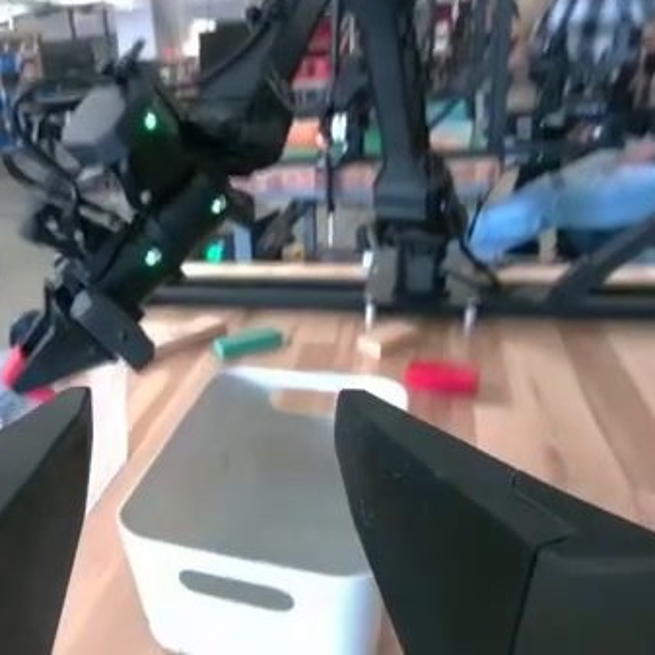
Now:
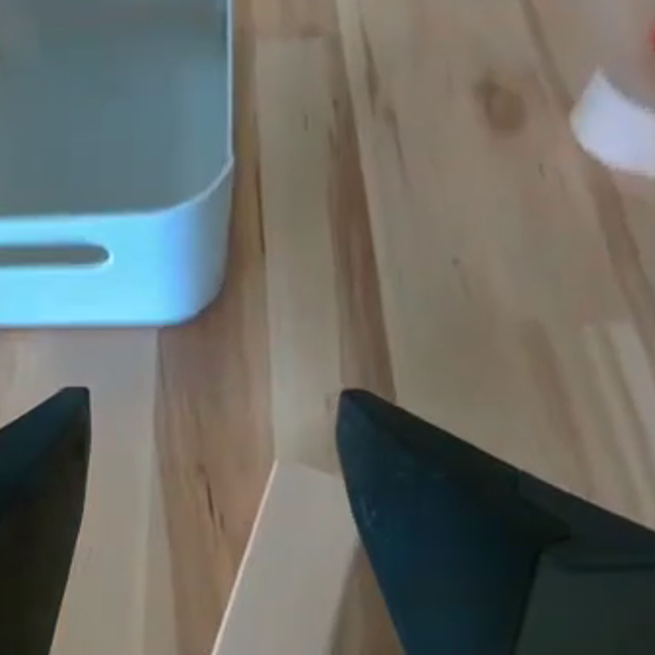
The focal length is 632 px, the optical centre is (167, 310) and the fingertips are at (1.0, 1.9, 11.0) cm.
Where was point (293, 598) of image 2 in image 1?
out of view
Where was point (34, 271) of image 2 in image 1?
[237, 605]
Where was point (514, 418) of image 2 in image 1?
out of view
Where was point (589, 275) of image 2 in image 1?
out of view
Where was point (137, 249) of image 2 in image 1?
[314, 604]
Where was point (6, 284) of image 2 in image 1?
[213, 613]
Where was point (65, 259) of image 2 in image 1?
[262, 601]
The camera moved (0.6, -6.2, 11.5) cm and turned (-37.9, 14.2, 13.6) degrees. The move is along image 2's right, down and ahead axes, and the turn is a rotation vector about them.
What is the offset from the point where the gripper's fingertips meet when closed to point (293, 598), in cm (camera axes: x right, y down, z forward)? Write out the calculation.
Match in image 1: out of view, so can't triangulate
Depth by eye ≈ 20.3 cm
Right of the camera = (x - centre x) * depth / focal length = (293 - 167) * 20.3 / 632 = 4.0 cm
Down from the camera = (y - centre y) * depth / focal length = (598 - 310) * 20.3 / 632 = 9.3 cm
Offset = (right, down, depth) - fingertips = (4.0, 9.3, 20.3) - (1.0, 1.9, 11.0) = (3.0, 7.4, 9.3) cm
Between the fingers? no
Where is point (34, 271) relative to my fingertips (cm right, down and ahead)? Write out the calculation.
Match in image 1: (237, 605)
Lens distortion: small
Corrected for the turn = (237, 605) rotated by (37.9, -14.2, -13.6) degrees = (89, 163)
Shift in y = 163 - 271 = -108 px
Pixels from centre = 163 - 310 = -147 px
Depth = (focal length * move down - pixels from centre * move ahead) / shift = (632 * (-6.2) - (-147) * 11.5) / (-108) = (-3918.4 - (-1690.5)) / (-108) = -2227.9 / (-108) = 20.6 cm
Right of the camera = (x - centre x) * depth / focal length = (34 - 167) * 20.6 / 632 = -4.3 cm
Down from the camera = (y - centre y) * depth / focal length = (271 - 310) * 20.6 / 632 = -1.3 cm
Offset = (right, down, depth) - fingertips = (-4.3, -1.3, 20.6) - (1.0, 1.9, 11.0) = (-5.3, -3.2, 9.6) cm
Between the fingers? no
